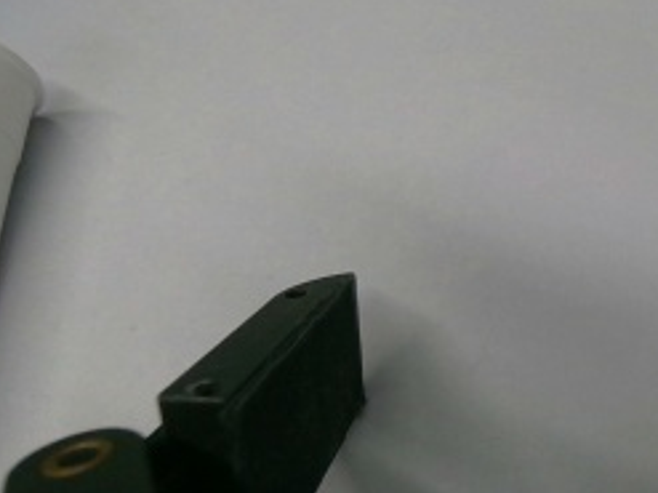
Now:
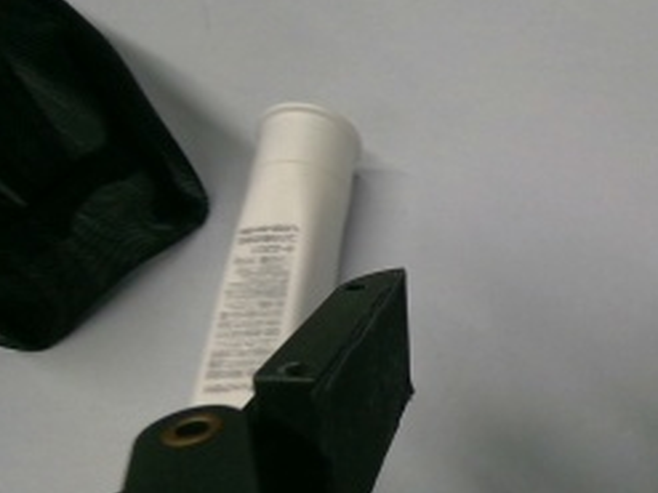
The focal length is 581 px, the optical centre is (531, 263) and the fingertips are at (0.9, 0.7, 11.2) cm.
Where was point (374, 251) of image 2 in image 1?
[63, 209]
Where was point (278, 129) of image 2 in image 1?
out of view
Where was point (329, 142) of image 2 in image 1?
out of view
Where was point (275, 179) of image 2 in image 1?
out of view
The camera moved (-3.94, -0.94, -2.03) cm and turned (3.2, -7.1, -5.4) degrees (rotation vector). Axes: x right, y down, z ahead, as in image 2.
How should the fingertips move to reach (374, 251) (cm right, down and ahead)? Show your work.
Match in image 1: (63, 209)
Lens distortion: small
With the camera's turn undone = (63, 209) rotated by (-3.2, 7.1, 5.4) degrees = (178, 208)
Parallax in x = 178 - 374 = -196 px
Pixels from centre = 178 - 531 = -353 px
Depth = (focal length * move right - pixels from centre * move ahead) / parallax = (581 * (-3.94) - (-353) * (-2.03)) / (-196) = (-2289.14 - 716.59) / (-196) = -3005.73 / (-196) = 15.3 cm
Right of the camera = (x - centre x) * depth / focal length = (374 - 531) * 15.3 / 581 = -4.1 cm
Down from the camera = (y - centre y) * depth / focal length = (251 - 263) * 15.3 / 581 = -0.3 cm
From the fingertips = (right, down, depth) - fingertips = (-4.1, -0.3, 15.3) - (0.9, 0.7, 11.2) = (-5.0, -1.0, 4.1) cm
Is that point where the fingertips would close? no
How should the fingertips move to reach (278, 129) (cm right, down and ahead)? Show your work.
Match in image 1: out of view, so can't triangulate
Depth: about 14.1 cm
Right of the camera = (x - centre x) * depth / focal length = (278 - 531) * 14.1 / 581 = -6.1 cm
Down from the camera = (y - centre y) * depth / focal length = (129 - 263) * 14.1 / 581 = -3.3 cm
From the fingertips = (right, down, depth) - fingertips = (-6.1, -3.3, 14.1) - (0.9, 0.7, 11.2) = (-7.0, -4.0, 2.9) cm
Is that point where the fingertips would close? no
